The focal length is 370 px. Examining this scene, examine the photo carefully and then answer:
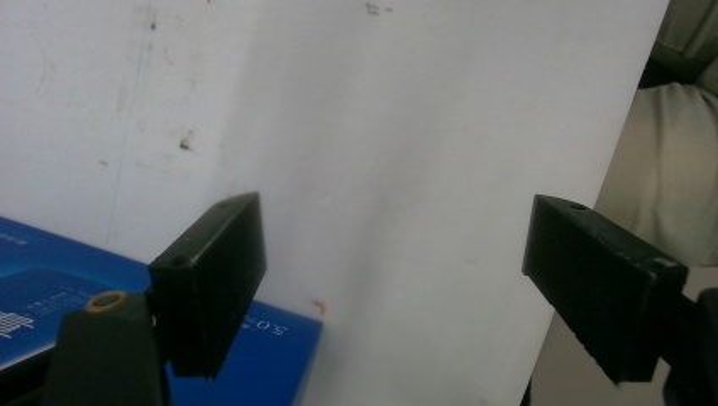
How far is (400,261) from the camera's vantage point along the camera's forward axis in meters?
0.231

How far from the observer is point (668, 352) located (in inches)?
2.59

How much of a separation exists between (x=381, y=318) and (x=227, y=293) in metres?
0.167

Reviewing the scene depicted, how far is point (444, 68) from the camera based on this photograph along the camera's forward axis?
0.217 m

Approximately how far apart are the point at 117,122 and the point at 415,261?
211 mm

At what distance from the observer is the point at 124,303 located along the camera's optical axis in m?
0.068

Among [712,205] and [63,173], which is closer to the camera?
[63,173]

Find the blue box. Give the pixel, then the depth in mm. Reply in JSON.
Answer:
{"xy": [51, 296], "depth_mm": 181}

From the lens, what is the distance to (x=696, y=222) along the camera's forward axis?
317 millimetres

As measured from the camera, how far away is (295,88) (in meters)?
0.224

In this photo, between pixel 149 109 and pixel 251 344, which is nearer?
pixel 251 344

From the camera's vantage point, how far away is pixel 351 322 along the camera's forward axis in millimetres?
238

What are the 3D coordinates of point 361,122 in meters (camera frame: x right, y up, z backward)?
(0.002, 0.049, -0.224)

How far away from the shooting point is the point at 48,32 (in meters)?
0.231

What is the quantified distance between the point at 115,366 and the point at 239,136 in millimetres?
192

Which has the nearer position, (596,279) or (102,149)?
(596,279)

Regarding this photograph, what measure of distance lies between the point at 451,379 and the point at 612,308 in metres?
0.191

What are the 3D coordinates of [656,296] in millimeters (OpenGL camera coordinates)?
(53, -17, -64)
